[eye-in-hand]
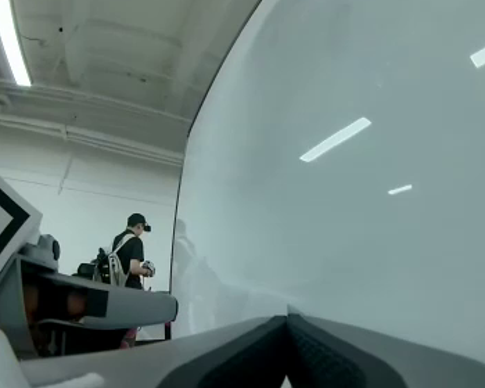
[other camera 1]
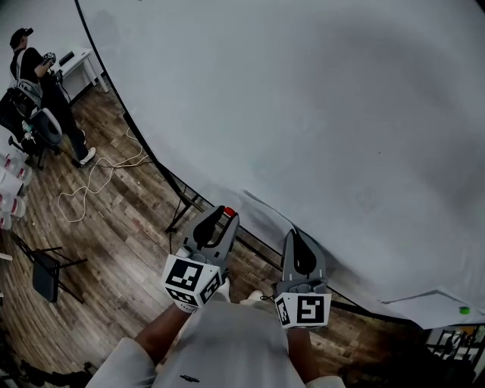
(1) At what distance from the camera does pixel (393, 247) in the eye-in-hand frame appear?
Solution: In camera coordinates, pixel (393, 247) in the eye-in-hand frame has a depth of 64 mm.
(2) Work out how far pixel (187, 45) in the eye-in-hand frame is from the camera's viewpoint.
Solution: The estimated depth of pixel (187, 45) in the eye-in-hand frame from the camera is 2396 mm.
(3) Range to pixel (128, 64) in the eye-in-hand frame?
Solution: As far as I can tell, pixel (128, 64) in the eye-in-hand frame is 2605 mm from the camera.
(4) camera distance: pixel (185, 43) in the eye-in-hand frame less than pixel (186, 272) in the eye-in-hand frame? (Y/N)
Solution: N.
